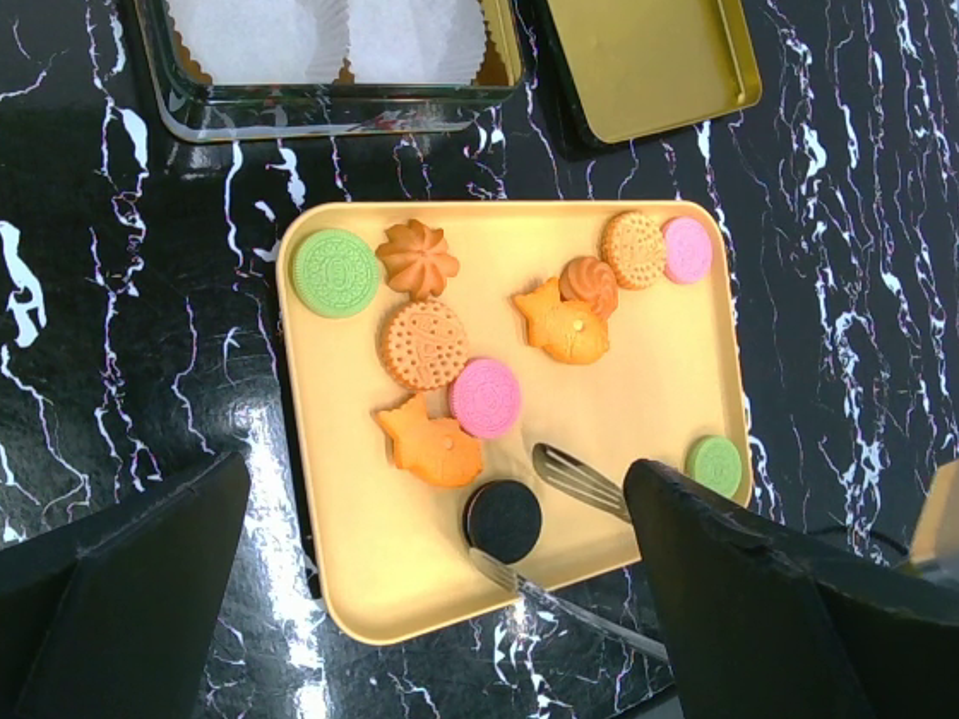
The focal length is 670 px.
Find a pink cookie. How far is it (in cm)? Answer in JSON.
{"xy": [487, 387], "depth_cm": 36.7}
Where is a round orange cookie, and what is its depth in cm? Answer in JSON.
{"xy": [427, 346], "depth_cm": 34.8}
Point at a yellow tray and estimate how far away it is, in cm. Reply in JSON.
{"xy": [399, 577], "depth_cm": 34.7}
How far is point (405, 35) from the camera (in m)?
0.356
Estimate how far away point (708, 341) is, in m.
0.458
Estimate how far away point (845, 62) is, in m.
0.551
